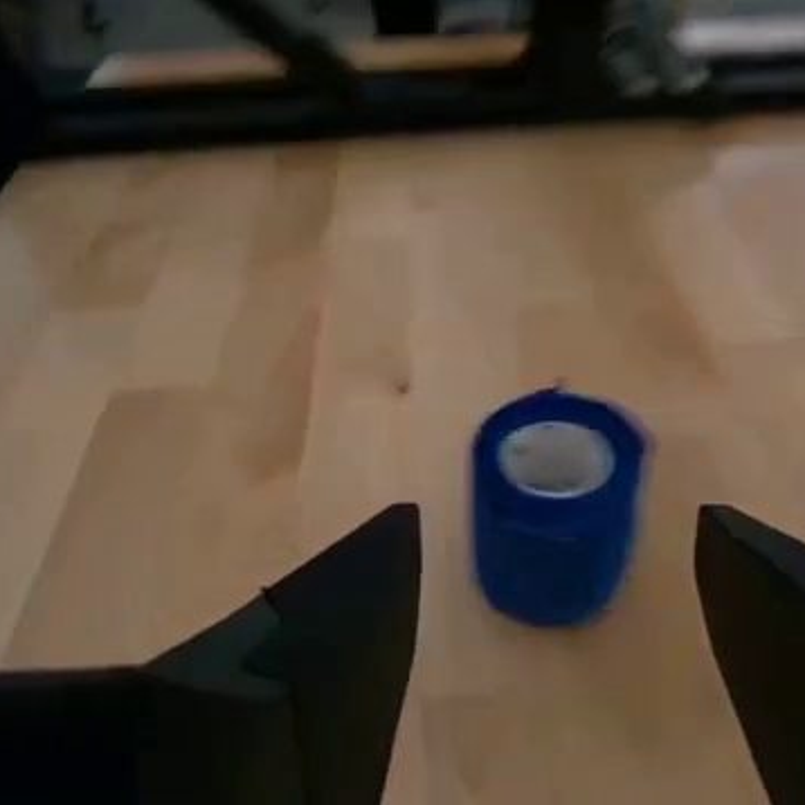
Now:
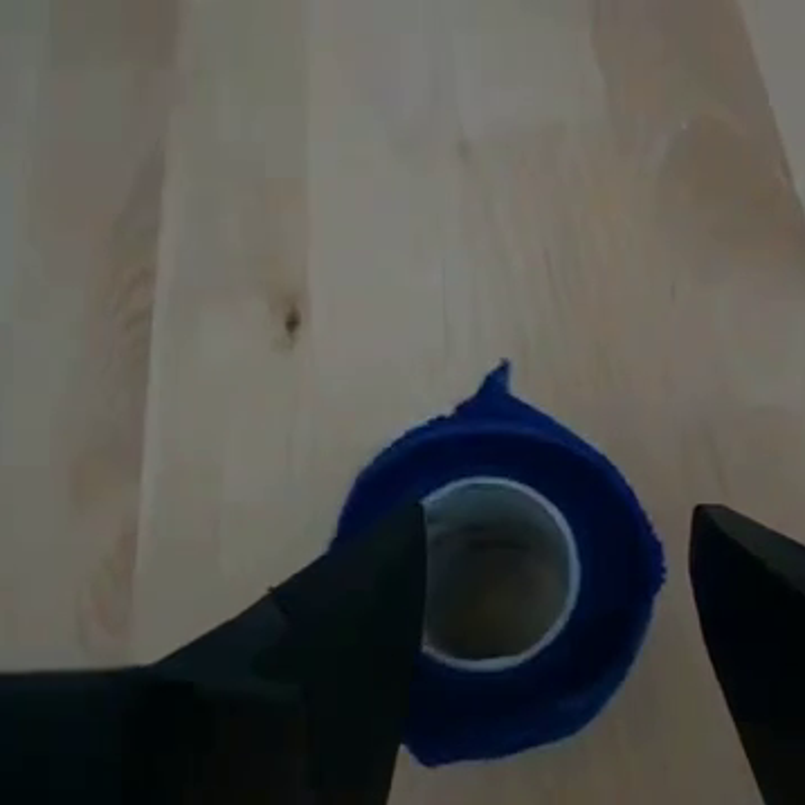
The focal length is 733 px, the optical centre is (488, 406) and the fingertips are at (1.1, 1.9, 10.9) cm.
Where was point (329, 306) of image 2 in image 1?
[428, 382]
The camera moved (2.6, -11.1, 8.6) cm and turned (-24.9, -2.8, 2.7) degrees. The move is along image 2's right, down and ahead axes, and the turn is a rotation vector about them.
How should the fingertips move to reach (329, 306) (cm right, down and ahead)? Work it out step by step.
Same point in image 1: (428, 382)
Lens distortion: small
Corrected for the turn = (428, 382) rotated by (24.9, 2.8, -2.7) degrees = (450, 39)
Disparity in y = 39 − 306 = -267 px
Pixels from centre = 39 − 406 = -367 px
Depth = (focal length × move down − pixels from centre × move ahead) / disparity = (733 × (-11.1) − (-367) × 8.6) / (-267) = (-8136.3 − (-3156.2)) / (-267) = -4980.1 / (-267) = 18.7 cm
Right of the camera = (x − centre x) × depth / focal length = (329 − 488) × 18.7 / 733 = -4.1 cm
Down from the camera = (y − centre y) × depth / focal length = (306 − 406) × 18.7 / 733 = -2.6 cm
From the fingertips = (right, down, depth) − fingertips = (-4.1, -2.6, 18.7) − (1.1, 1.9, 10.9) = (-5.2, -4.5, 7.8) cm
Would the fingertips close on that exact spot? no
